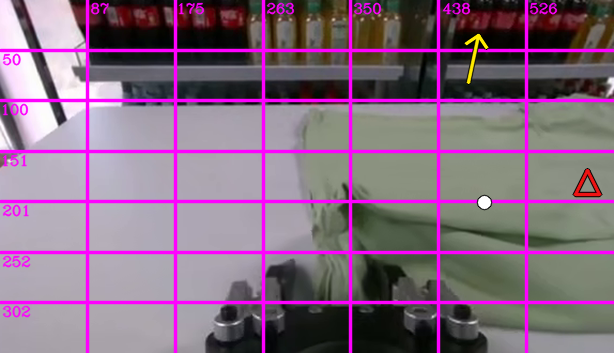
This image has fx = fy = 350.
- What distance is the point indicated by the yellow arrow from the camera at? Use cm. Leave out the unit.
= 100.8
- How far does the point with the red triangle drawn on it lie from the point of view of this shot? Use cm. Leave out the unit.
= 32.0
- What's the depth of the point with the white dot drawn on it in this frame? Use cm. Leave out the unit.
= 28.8
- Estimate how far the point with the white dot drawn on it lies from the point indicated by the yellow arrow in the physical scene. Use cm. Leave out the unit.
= 90.3
